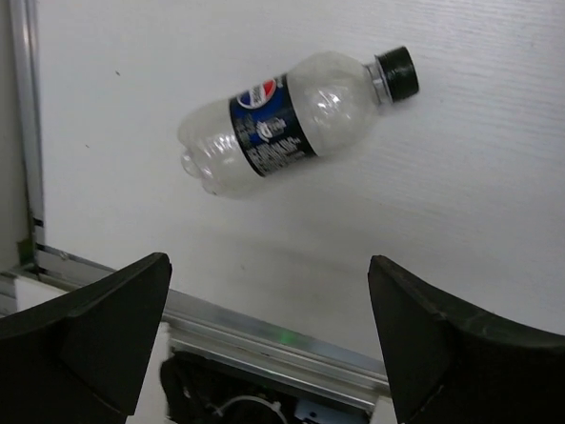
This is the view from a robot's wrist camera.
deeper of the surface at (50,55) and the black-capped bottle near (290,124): the surface at (50,55)
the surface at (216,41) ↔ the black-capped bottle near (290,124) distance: 11 centimetres
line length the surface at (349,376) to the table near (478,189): 20 centimetres
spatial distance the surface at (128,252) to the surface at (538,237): 34 centimetres
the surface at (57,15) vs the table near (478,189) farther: the surface at (57,15)
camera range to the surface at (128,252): 35 centimetres
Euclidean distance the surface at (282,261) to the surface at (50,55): 26 centimetres
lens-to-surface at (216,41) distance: 27 centimetres
